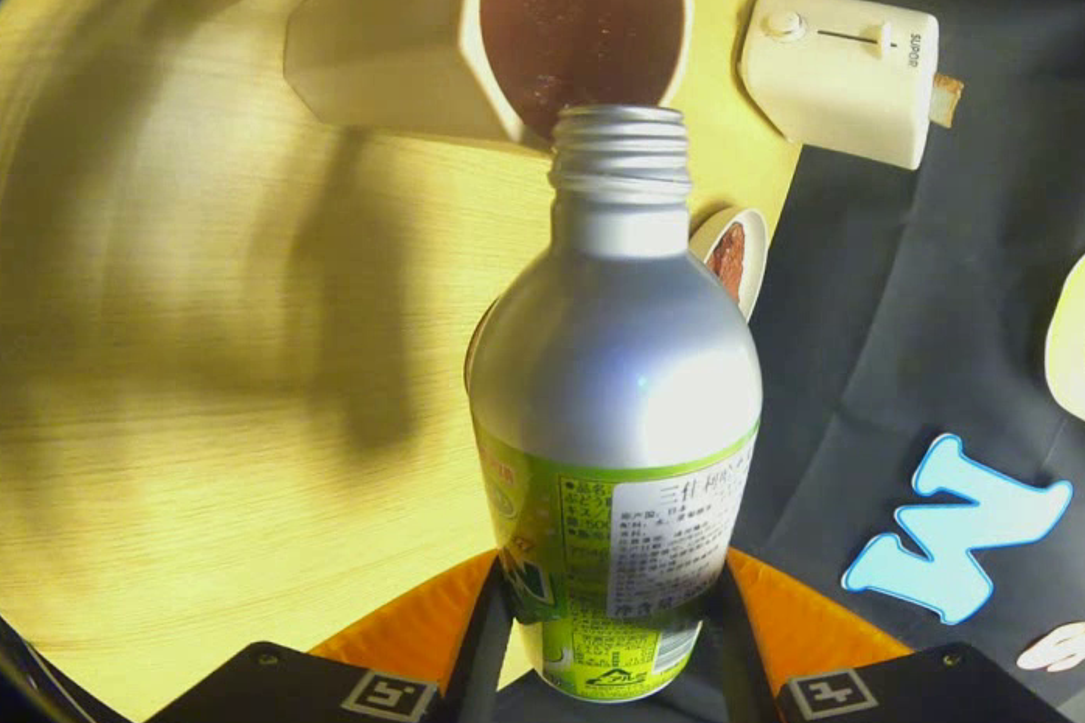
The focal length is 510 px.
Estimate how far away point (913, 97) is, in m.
0.293
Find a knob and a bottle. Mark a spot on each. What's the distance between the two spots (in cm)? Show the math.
Knob: pixel (784, 25), depth ≈ 32.1 cm
Bottle: pixel (614, 398), depth ≈ 8.1 cm
Difference in the image plane ≈ 35.6 cm
Depth difference = 32.1 - 8.1 = 24.0 cm
Straight-line distance = √(difference in the image plane² + depth difference²) = √(35.6² + 24.0²) = 42.9 cm
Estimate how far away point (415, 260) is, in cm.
23.3
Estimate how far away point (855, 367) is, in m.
0.663
